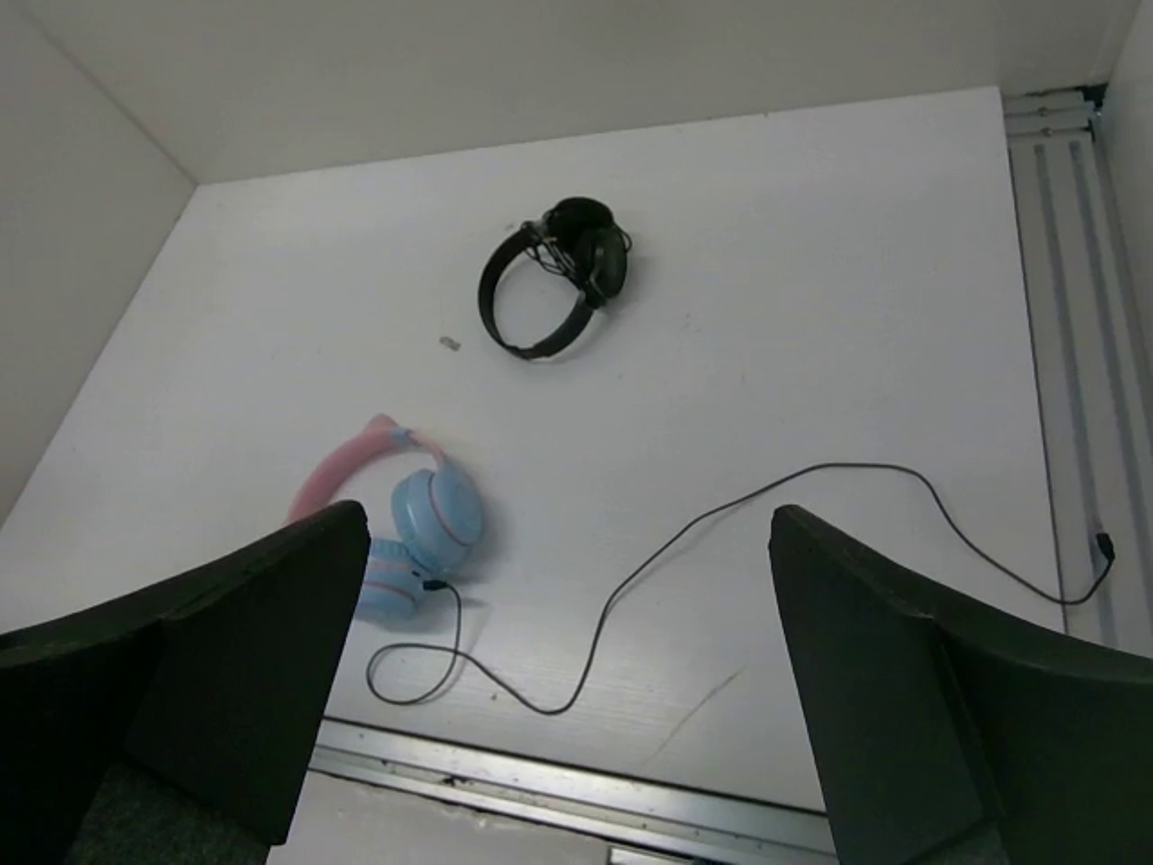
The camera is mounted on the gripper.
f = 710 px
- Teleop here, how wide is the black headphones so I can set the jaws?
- About 17.5 cm
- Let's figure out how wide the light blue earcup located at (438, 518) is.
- About 7.1 cm
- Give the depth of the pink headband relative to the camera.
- About 71.7 cm
